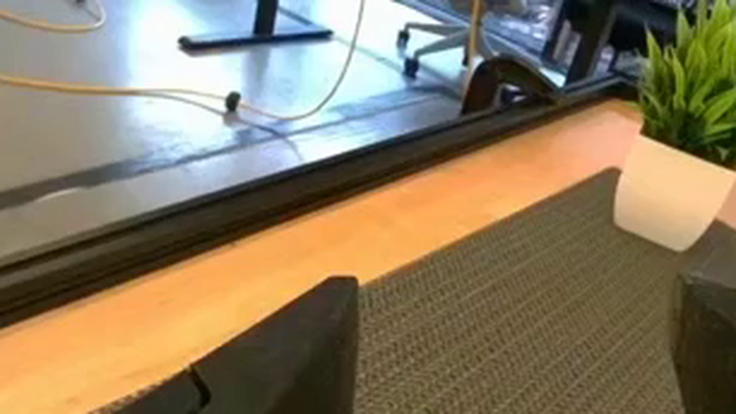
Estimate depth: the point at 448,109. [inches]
about 119.9 inches

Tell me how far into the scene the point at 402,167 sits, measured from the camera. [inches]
about 20.0 inches

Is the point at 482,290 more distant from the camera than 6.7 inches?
yep

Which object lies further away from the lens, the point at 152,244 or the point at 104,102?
the point at 104,102

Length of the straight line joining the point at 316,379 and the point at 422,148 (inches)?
about 17.7 inches

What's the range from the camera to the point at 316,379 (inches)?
about 3.3 inches

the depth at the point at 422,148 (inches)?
about 20.7 inches

